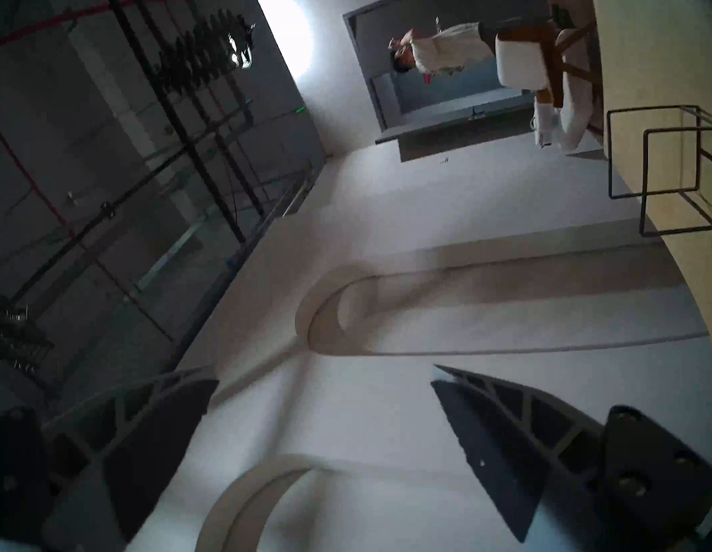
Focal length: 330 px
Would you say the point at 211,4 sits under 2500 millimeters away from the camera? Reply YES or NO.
NO

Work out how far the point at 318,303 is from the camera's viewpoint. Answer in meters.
2.244 meters

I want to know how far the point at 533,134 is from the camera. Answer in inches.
123.7 inches

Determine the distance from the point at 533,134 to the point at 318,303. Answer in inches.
108.1 inches

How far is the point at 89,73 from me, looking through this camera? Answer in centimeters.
220.1 centimeters

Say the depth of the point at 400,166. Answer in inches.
144.2 inches

